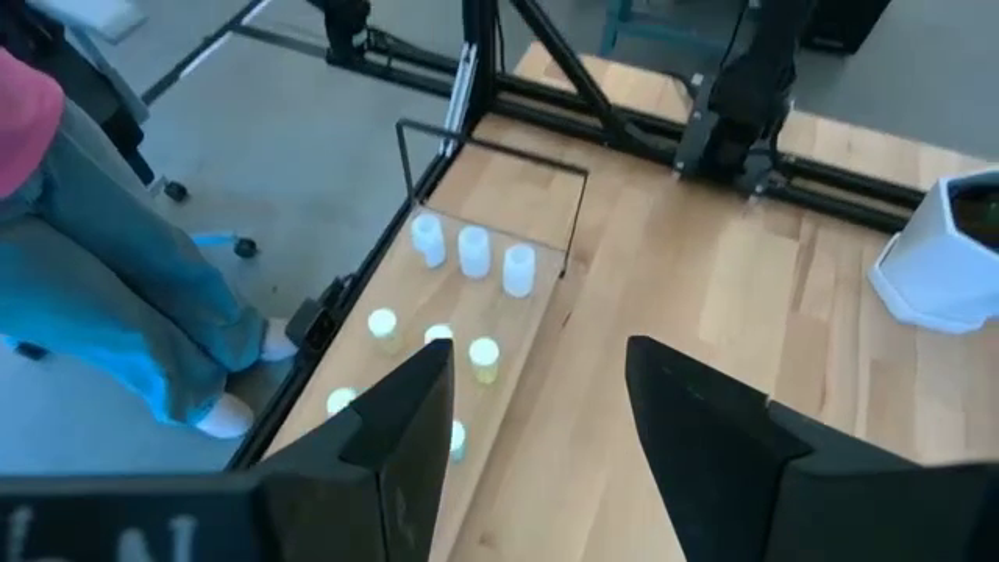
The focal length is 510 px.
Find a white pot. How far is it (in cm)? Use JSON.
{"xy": [934, 270], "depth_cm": 53.2}
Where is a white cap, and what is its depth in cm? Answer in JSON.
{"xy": [484, 350], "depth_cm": 46.5}
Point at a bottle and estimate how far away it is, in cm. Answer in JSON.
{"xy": [473, 236], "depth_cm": 53.4}
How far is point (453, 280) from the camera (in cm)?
57.7
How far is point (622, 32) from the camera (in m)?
1.992
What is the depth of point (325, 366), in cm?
52.3
